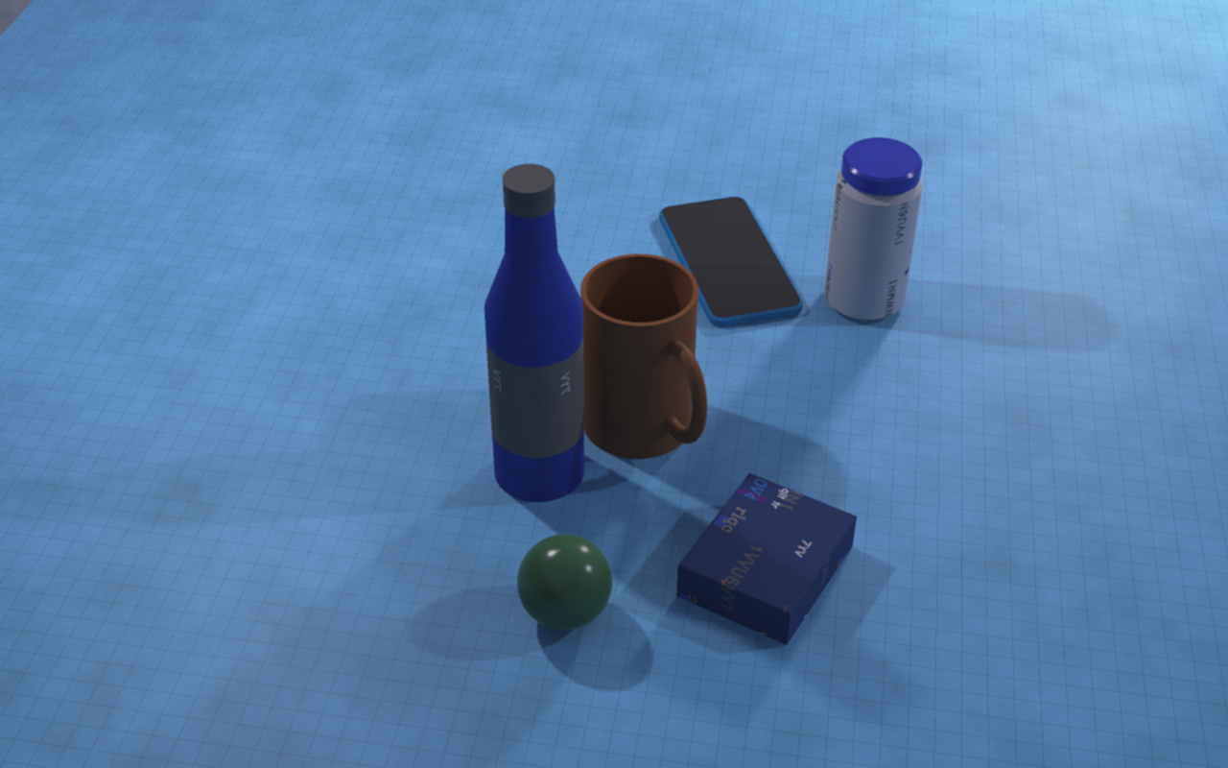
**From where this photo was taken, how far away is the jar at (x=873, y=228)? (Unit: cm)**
113.8 centimetres.

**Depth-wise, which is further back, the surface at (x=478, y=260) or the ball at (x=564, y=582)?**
The surface at (x=478, y=260).

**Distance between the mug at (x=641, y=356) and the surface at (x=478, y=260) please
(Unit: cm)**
26.8 centimetres.

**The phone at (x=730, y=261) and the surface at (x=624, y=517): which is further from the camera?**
The phone at (x=730, y=261).

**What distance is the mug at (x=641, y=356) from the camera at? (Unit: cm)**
102.9 centimetres.

